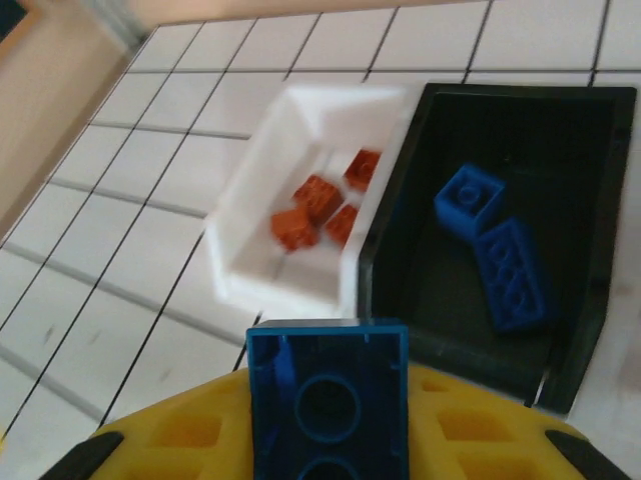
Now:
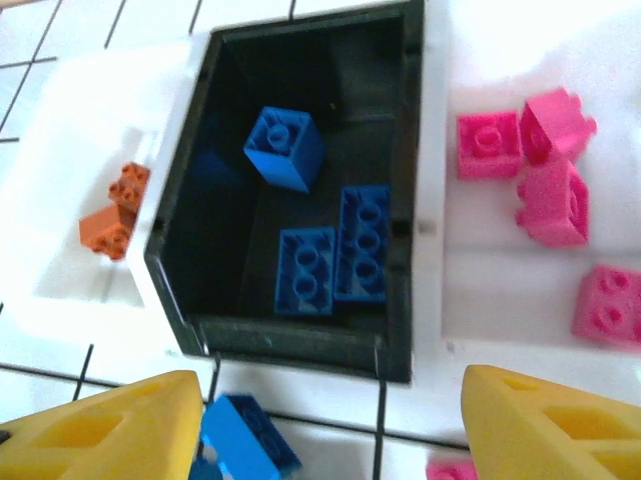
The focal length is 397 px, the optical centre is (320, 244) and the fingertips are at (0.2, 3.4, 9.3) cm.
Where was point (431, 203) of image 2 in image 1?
[630, 270]
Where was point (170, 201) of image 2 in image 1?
[383, 222]
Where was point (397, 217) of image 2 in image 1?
[595, 275]
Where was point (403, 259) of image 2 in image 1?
[598, 310]
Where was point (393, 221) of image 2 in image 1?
[592, 277]
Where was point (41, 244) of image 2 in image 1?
[243, 229]
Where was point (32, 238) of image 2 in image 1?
[239, 223]
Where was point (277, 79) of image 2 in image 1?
[471, 131]
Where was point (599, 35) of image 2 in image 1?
out of view
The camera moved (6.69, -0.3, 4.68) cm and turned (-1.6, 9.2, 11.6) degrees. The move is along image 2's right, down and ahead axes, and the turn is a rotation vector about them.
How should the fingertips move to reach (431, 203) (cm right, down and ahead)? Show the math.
In image 1: (630, 270)
Lens distortion: small
With the camera's turn undone = (630, 270) rotated by (1.6, -9.2, -11.6) degrees = (537, 206)
Parallax in x = 537 − 431 = 106 px
Pixels from centre = 537 − 320 = 217 px
Depth = (focal length × move right − pixels from centre × move ahead) ÷ parallax = (397 × 6.69 − 217 × 4.68) ÷ 106 = (2655.93 − 1015.56) ÷ 106 = 1640.37 ÷ 106 = 15.5 cm
Right of the camera = (x − centre x) × depth ÷ focal length = (431 − 320) × 15.5 ÷ 397 = 4.3 cm
Down from the camera = (y − centre y) × depth ÷ focal length = (203 − 244) × 15.5 ÷ 397 = -1.6 cm
Offset = (right, down, depth) − fingertips = (4.3, -1.6, 15.5) − (0.2, 3.4, 9.3) = (4.1, -5.0, 6.2) cm
Between the fingers? no
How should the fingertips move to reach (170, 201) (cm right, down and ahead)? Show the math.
In image 1: (383, 222)
Lens distortion: small
With the camera's turn undone = (383, 222) rotated by (1.6, -9.2, -11.6) degrees = (312, 206)
Parallax in x = 312 − 170 = 142 px
Pixels from centre = 312 − 320 = -8 px
Depth = (focal length × move right − pixels from centre × move ahead) ÷ parallax = (397 × 6.69 − (-8) × 4.68) ÷ 142 = (2655.93 − (-37.44)) ÷ 142 = 2693.37 ÷ 142 = 19.0 cm
Right of the camera = (x − centre x) × depth ÷ focal length = (170 − 320) × 19.0 ÷ 397 = -7.2 cm
Down from the camera = (y − centre y) × depth ÷ focal length = (201 − 244) × 19.0 ÷ 397 = -2.1 cm
Offset = (right, down, depth) − fingertips = (-7.2, -2.1, 19.0) − (0.2, 3.4, 9.3) = (-7.4, -5.5, 9.7) cm
Between the fingers? no
